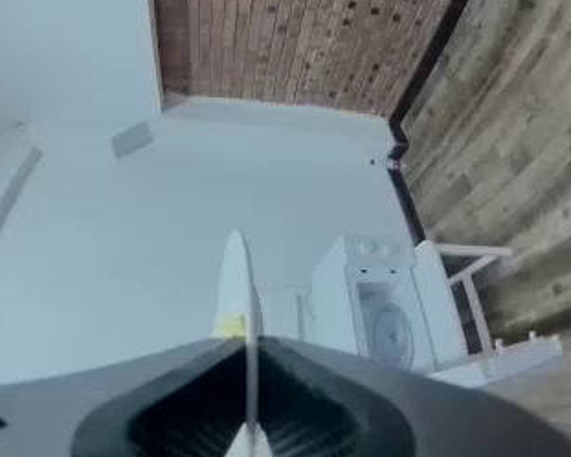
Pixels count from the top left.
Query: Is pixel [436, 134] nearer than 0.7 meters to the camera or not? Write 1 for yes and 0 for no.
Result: 0
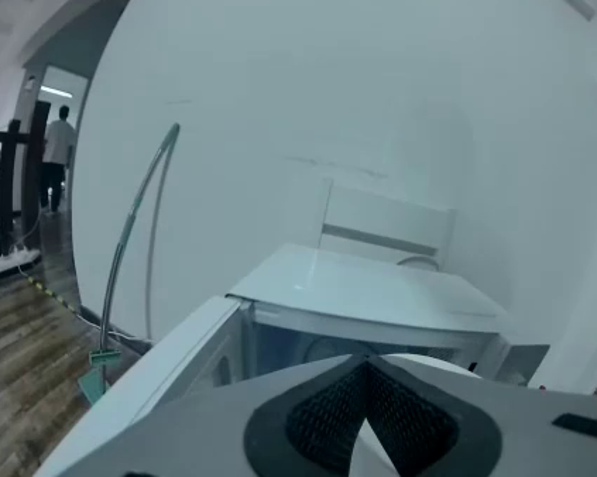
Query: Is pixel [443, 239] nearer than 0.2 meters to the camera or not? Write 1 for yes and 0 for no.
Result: 0
